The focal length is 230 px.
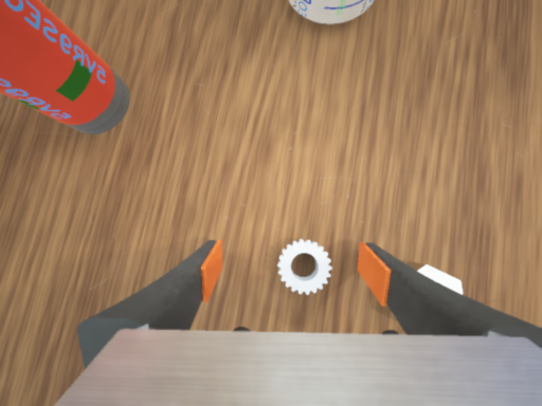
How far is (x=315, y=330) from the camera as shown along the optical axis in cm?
14.2

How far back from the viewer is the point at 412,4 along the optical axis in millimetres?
166

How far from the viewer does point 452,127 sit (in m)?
0.152

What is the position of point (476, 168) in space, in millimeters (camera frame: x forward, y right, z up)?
(148, 130, 22)

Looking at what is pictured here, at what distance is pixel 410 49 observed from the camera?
16.1 centimetres

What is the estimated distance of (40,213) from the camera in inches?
6.42

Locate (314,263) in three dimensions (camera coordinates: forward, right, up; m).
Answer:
(0.147, 0.027, -0.038)

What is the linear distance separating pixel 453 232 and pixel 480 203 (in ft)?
0.081

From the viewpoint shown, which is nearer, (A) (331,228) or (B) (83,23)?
(A) (331,228)

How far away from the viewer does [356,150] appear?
155 millimetres

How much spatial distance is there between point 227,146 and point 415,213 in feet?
0.425

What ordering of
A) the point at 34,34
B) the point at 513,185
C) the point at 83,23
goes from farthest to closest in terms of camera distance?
1. the point at 83,23
2. the point at 513,185
3. the point at 34,34

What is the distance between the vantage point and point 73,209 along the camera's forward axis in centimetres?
16.2

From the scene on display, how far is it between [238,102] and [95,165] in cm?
11.0

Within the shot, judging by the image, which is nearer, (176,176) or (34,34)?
(34,34)

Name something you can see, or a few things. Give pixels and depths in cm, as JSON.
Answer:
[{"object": "gear", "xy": [305, 282], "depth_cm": 13.4}]

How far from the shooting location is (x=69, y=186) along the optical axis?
16.4 centimetres

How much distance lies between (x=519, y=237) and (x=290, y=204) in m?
0.139
